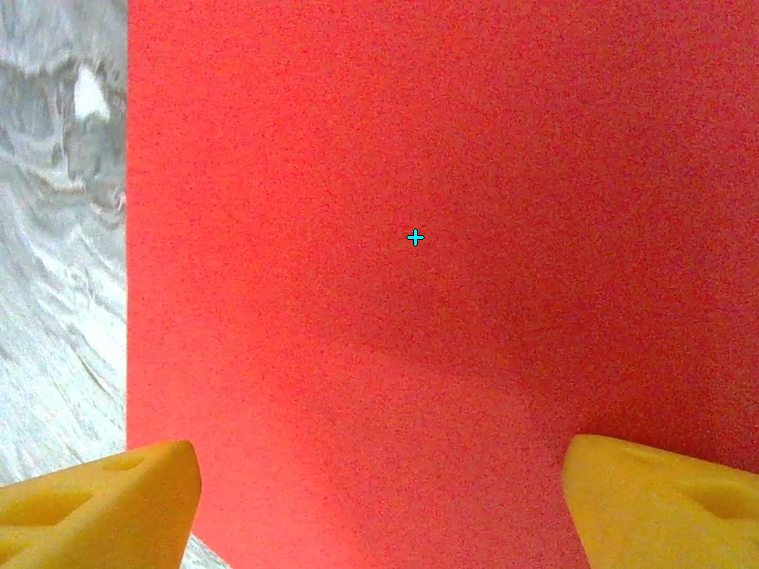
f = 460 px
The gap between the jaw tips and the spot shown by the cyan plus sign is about 1.8 in.
